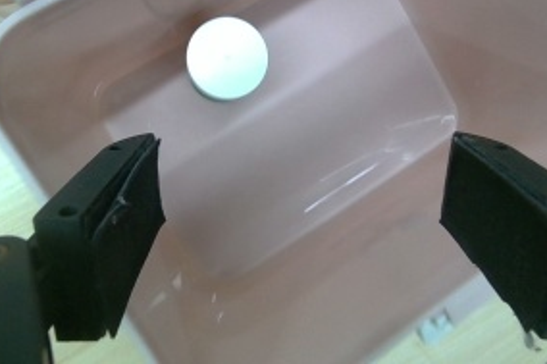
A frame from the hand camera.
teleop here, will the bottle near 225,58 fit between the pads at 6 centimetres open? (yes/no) Yes.
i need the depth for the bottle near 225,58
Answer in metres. 0.204 metres.
